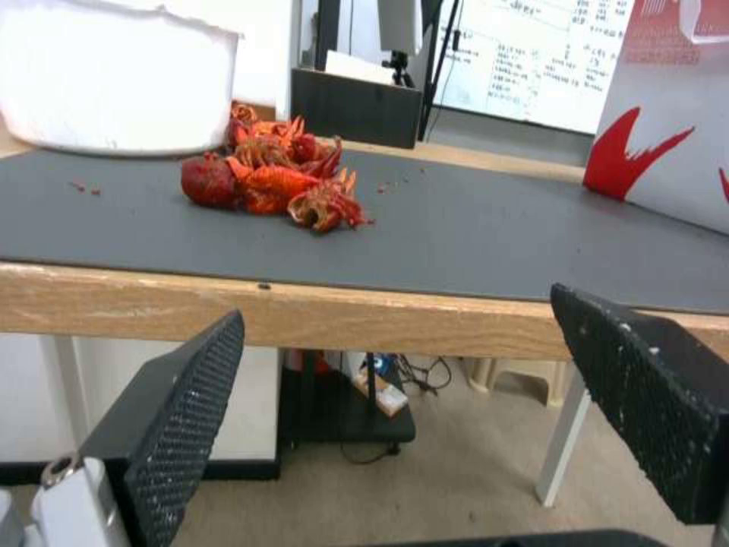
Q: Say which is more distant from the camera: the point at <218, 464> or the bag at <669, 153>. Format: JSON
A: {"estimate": "point at <218, 464>"}
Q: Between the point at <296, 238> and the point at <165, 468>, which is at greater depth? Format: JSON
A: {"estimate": "point at <296, 238>"}
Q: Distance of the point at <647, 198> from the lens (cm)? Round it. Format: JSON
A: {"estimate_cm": 50}
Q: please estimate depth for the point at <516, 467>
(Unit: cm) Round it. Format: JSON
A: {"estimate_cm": 121}
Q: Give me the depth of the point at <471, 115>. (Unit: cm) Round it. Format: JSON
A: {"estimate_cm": 258}
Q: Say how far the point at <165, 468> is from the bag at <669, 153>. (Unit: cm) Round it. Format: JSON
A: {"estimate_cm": 60}
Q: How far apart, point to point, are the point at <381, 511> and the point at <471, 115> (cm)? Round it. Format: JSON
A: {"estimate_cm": 218}
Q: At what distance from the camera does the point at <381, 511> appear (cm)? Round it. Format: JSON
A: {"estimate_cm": 102}
